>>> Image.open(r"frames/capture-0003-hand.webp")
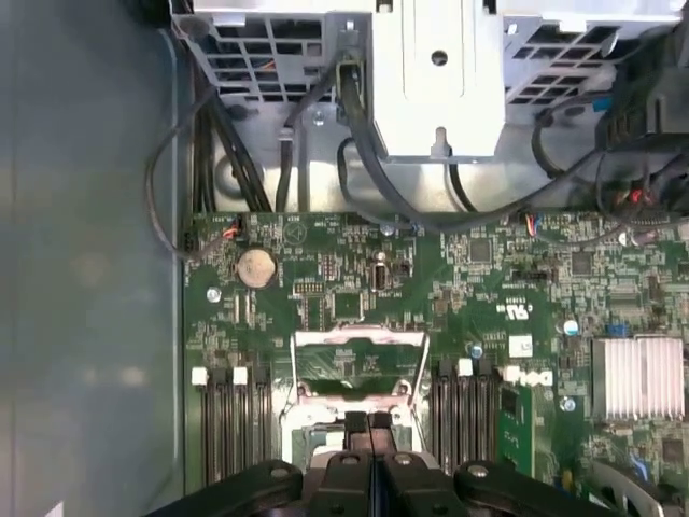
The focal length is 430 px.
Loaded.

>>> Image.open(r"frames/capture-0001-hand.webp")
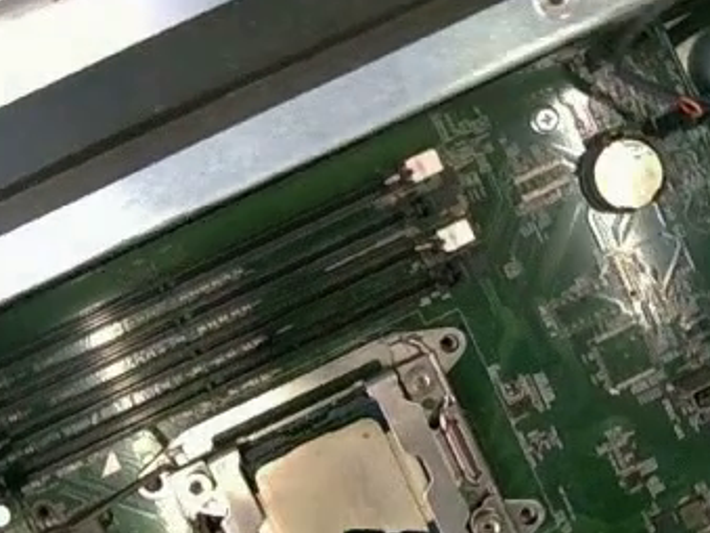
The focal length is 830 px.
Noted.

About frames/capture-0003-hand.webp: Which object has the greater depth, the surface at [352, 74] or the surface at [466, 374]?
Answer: the surface at [466, 374]
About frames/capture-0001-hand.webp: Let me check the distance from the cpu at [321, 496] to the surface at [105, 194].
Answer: 16.4 centimetres
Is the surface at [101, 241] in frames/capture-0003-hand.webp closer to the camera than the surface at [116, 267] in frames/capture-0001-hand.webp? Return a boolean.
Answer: true
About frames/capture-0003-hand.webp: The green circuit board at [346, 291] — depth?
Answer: 23.4 centimetres
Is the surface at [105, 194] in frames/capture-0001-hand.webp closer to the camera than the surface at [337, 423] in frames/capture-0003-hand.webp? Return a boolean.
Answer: true
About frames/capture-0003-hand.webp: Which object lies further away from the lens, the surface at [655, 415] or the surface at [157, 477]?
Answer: the surface at [655, 415]
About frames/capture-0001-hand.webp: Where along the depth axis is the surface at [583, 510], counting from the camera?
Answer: 24.8 centimetres
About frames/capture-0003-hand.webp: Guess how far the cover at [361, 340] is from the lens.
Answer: 23.3 centimetres
